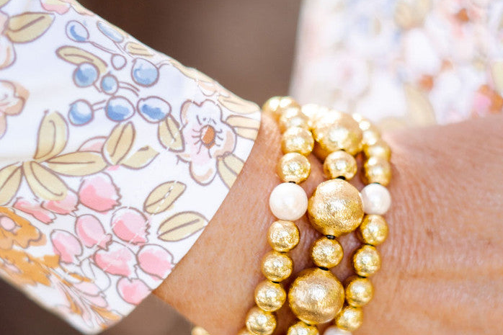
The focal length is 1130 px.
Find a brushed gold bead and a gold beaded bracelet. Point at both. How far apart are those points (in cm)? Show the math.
Brushed gold bead: pixel (335, 207), depth ≈ 23.5 cm
Gold beaded bracelet: pixel (325, 252), depth ≈ 23.7 cm
Gap across the image ≈ 1.0 cm
Depth gap = 23.7 - 23.5 = 0.2 cm
Straight-line distance = sqrt(gap across the image^2 + depth gap^2) = sqrt(1.0^2 + 0.2^2) = 1.0 cm
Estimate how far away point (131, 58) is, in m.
0.228
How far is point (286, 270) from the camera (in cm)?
23.4
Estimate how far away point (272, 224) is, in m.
0.236
